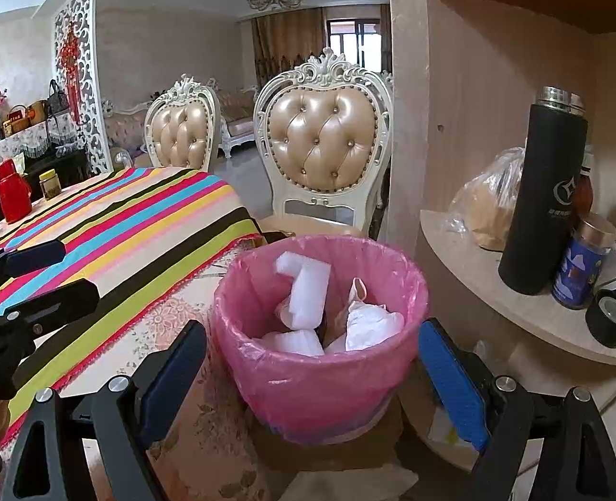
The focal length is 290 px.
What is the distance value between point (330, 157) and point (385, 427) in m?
0.82

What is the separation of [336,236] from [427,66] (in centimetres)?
28.3

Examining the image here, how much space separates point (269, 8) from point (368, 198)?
12.241 ft

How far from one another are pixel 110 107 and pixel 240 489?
3.88m

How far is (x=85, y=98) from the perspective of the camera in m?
1.84

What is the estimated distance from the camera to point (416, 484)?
1.410 feet

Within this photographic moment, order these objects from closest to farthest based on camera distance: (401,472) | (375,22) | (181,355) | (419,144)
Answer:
(181,355) < (419,144) < (401,472) < (375,22)

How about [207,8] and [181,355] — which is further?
[207,8]

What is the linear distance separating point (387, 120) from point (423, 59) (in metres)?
0.55

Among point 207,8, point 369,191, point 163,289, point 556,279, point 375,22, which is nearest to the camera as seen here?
point 556,279

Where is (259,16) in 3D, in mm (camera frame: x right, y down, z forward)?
(-960, -4483, 4310)

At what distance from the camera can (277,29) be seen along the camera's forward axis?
4.39 metres

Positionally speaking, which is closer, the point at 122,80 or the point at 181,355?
the point at 181,355

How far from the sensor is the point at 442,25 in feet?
0.92

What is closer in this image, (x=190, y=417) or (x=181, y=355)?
(x=181, y=355)

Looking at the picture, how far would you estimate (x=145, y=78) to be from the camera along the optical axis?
3.02m

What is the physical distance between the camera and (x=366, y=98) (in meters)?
0.87

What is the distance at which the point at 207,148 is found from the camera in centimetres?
128.6

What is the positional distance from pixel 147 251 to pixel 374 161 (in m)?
0.75

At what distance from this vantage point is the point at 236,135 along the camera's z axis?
406.1 cm

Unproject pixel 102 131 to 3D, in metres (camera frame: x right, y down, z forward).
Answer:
(-1.827, -1.037, 1.984)

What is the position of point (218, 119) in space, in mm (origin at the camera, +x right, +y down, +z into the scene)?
(-420, -607, 1237)

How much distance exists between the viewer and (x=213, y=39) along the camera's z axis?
154.65 inches
